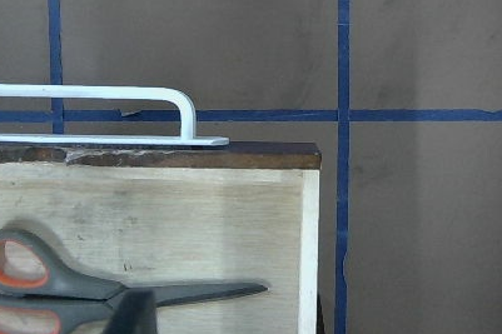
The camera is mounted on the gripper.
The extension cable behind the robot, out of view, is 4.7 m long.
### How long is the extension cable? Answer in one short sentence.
The extension cable is 4.7 m long.

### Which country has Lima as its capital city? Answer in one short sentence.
Lima is the capital city of Peru.

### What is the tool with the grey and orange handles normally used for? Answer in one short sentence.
It is normally used for cutting things such as paper or fabric.

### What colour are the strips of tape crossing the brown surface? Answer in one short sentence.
The strips of tape are blue.

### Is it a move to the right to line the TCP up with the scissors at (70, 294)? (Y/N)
N

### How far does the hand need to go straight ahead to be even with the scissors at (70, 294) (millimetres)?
213

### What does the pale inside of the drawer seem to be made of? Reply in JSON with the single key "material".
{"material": "wood"}

